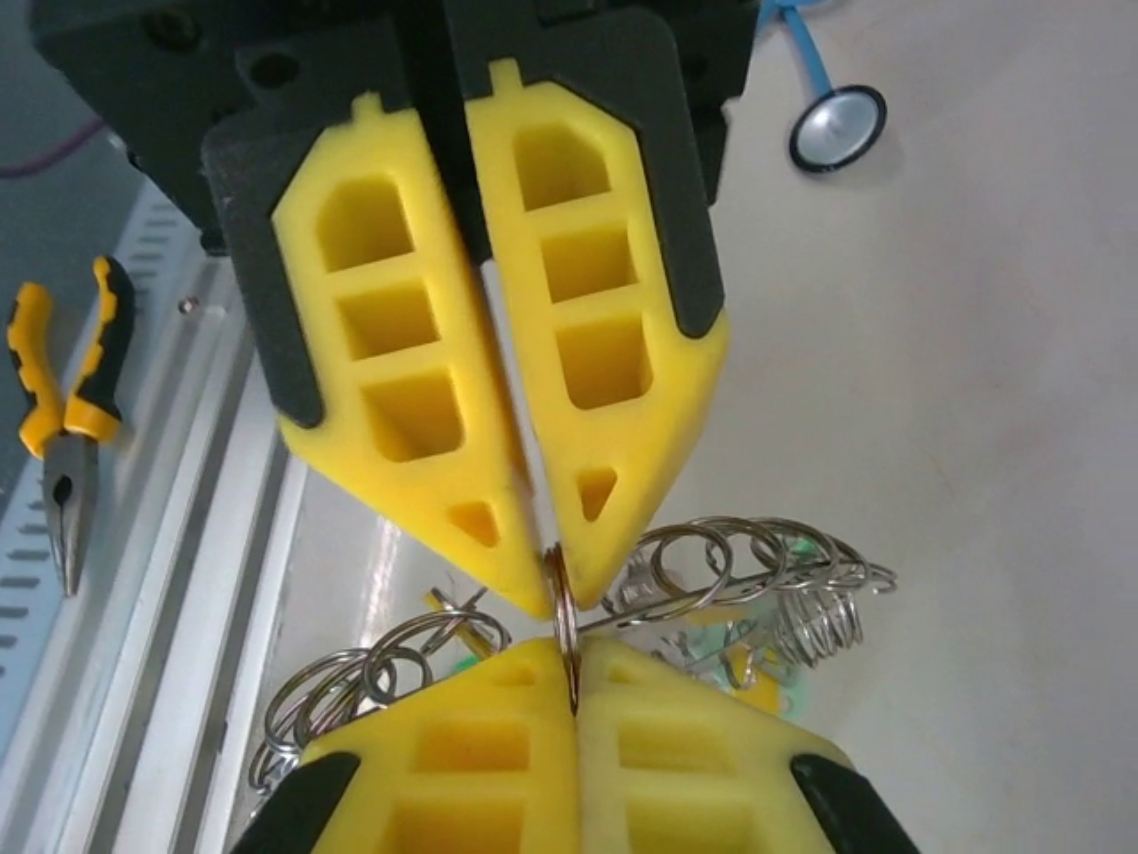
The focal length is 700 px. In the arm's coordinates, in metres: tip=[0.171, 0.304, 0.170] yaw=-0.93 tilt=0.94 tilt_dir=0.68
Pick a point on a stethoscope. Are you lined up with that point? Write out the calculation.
Stethoscope: at (836, 128)
Spot straight below the gripper: (598, 738)
Gap right in the image ≈ 0.116 m
Gap up in the image ≈ 0.263 m
Image right, in the arm's axes = (cos(yaw), sin(yaw)) = (cos(-0.93), sin(-0.93)) = (0.598, -0.802)
Image up, in the arm's axes = (-sin(yaw), cos(yaw)) = (0.802, 0.598)
Move = gap right × image right + gap up × image up = 0.116 × (0.598, -0.802) + 0.263 × (0.802, 0.598) = (0.280, 0.064) m
Target = tip + move = (0.171, 0.304) + (0.280, 0.064) = (0.451, 0.368) m
Distance to move = √(0.280² + 0.064²) = 0.287 m
Lined up (within 0.02 m)? 0.287 ≥ 0.02, so no
